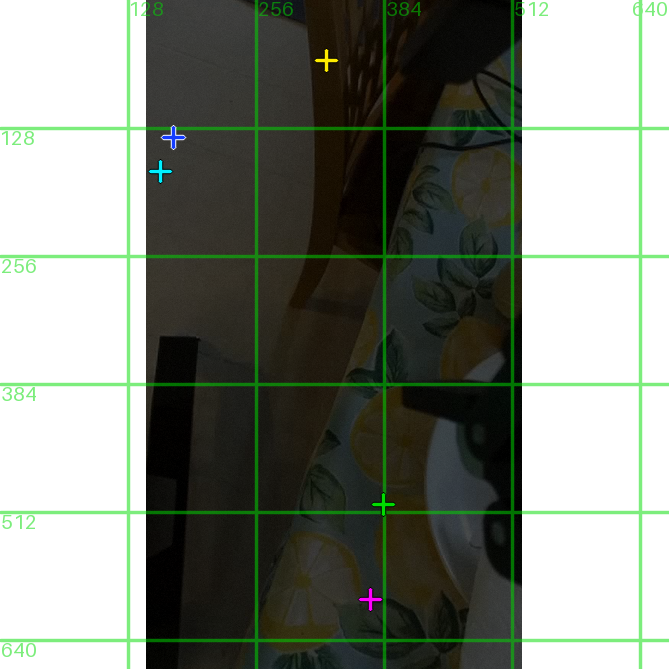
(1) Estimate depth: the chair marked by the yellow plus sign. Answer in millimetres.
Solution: 554 millimeters
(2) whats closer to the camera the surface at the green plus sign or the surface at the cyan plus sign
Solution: the surface at the green plus sign
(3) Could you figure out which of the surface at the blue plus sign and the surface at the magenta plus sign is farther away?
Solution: the surface at the blue plus sign
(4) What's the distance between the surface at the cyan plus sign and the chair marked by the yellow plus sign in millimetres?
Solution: 802 millimeters
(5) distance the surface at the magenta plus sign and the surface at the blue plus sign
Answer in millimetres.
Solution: 1170 millimeters
